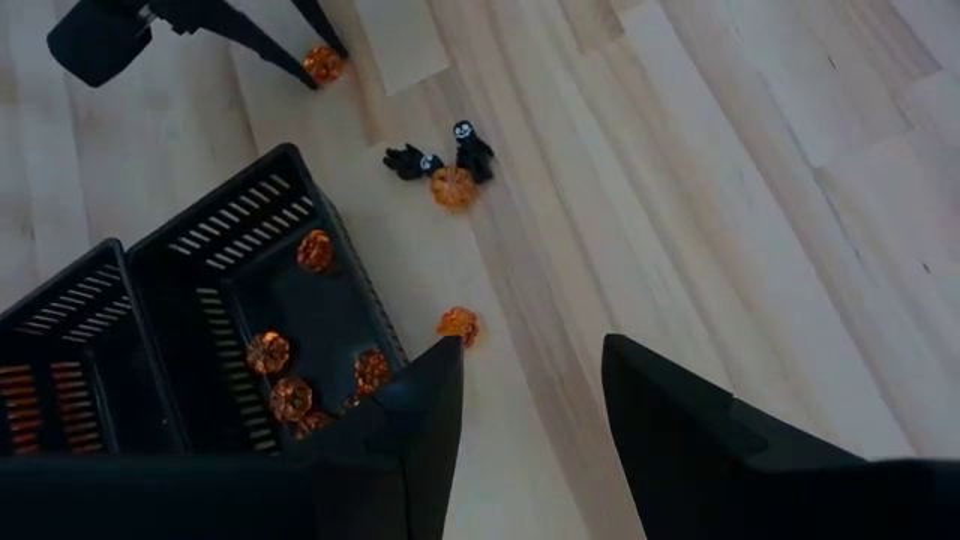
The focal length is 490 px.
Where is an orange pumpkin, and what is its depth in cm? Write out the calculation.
Location: (452, 180)
Endpoints: (431, 189), (476, 189)
Size in the image = 476 - 431 = 45 px
Actual size: about 2.5 cm
Distance = focal length * actual size / size in the image = 490 * 2.5 / 45 = 27.2 cm
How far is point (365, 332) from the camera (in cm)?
26.9
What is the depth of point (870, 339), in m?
0.214
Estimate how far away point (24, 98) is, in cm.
37.1
